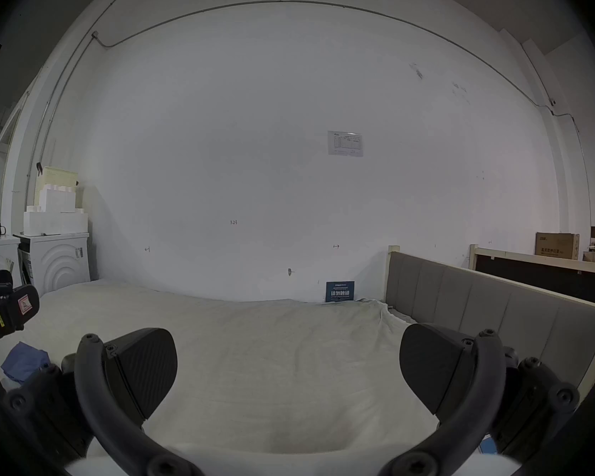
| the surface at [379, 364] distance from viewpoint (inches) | 21.3 |
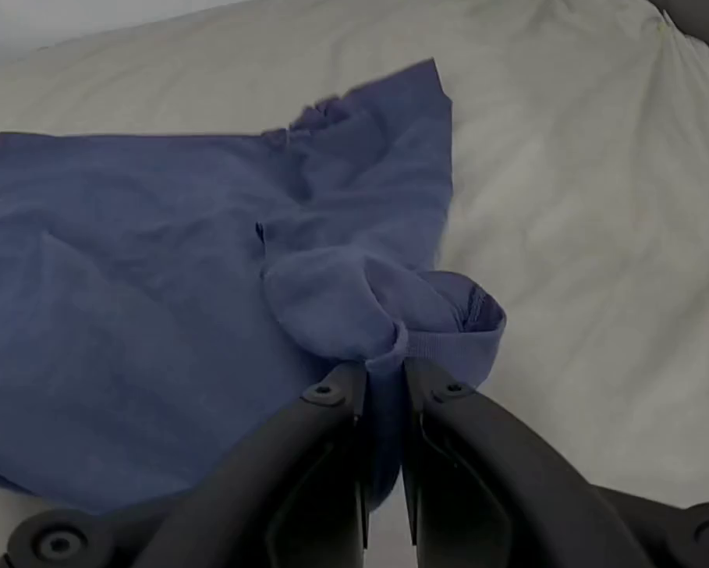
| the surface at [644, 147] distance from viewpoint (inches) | 12.7 |
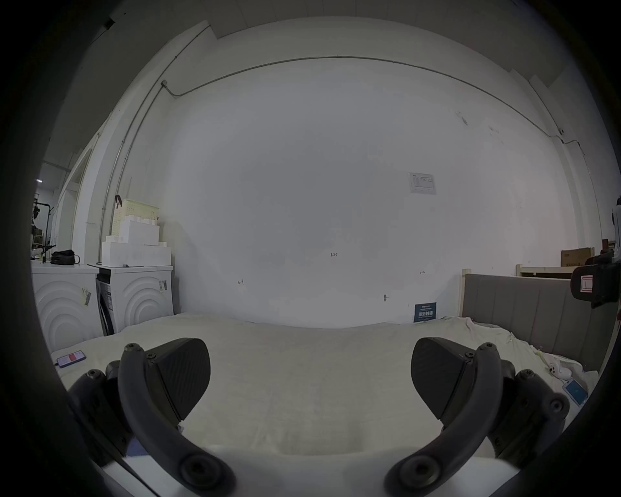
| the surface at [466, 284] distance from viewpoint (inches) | 36.7 |
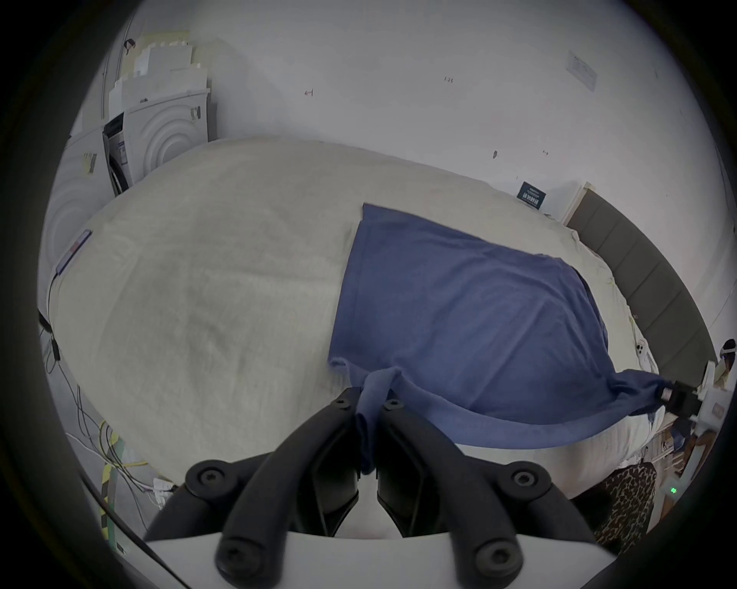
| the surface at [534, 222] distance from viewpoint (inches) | 27.0 |
